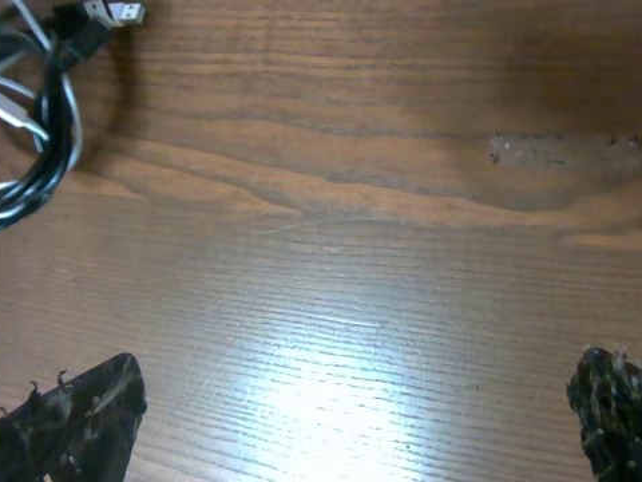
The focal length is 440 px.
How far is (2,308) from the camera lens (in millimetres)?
317

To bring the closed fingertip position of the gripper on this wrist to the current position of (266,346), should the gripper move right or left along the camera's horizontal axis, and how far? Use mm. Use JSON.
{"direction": "left", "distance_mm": 38}

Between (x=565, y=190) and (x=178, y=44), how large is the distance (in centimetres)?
23.4

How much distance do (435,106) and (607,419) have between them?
7.01 inches

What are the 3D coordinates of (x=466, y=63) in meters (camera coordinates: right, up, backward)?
(0.075, 0.091, -0.217)

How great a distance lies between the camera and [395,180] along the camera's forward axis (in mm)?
231

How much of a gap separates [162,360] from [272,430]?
0.082 m

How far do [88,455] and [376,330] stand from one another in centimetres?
17.2

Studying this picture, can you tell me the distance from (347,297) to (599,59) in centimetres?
17.5

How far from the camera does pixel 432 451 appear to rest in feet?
0.763

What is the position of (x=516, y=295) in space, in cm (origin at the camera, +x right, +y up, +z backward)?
(10.0, -2.8, -21.6)

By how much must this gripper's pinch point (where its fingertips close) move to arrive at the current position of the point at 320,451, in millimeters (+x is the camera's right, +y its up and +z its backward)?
(-6, -88, -158)

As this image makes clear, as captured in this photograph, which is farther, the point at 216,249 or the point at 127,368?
the point at 216,249

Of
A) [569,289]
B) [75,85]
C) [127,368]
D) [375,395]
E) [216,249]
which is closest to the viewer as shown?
[127,368]

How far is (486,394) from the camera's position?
0.223 metres

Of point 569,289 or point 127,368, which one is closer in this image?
point 127,368

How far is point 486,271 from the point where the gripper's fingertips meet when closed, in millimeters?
149

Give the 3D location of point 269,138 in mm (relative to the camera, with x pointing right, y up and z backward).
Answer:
(-29, 59, -252)

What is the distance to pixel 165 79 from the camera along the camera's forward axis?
0.270m

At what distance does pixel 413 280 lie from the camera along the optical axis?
0.231 m

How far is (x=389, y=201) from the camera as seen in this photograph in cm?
23.3

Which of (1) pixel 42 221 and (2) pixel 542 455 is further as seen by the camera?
(1) pixel 42 221

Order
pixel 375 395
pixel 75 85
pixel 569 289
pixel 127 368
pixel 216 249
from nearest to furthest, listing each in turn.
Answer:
pixel 127 368
pixel 569 289
pixel 375 395
pixel 216 249
pixel 75 85

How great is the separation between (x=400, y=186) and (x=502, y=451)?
0.150 metres

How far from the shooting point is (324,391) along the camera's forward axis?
249 mm

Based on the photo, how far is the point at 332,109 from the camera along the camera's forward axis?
0.240 m

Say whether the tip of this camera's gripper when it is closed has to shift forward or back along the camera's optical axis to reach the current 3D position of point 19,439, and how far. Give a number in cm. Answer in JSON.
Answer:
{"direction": "back", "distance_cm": 3.0}
